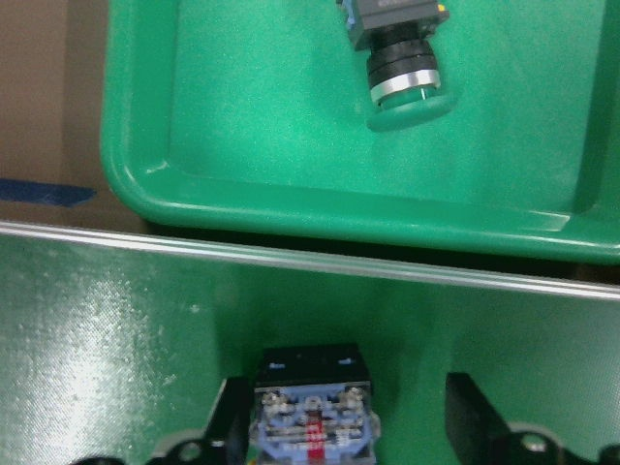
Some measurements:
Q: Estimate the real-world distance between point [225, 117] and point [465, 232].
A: 12.0 centimeters
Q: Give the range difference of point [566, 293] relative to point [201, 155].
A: -5.1 centimeters
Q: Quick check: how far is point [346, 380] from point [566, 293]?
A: 8.4 centimeters
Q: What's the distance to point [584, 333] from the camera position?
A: 15.9 centimeters
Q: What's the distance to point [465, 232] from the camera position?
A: 19.7 centimeters
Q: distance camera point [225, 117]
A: 20.7 centimeters
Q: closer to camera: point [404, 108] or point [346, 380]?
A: point [346, 380]
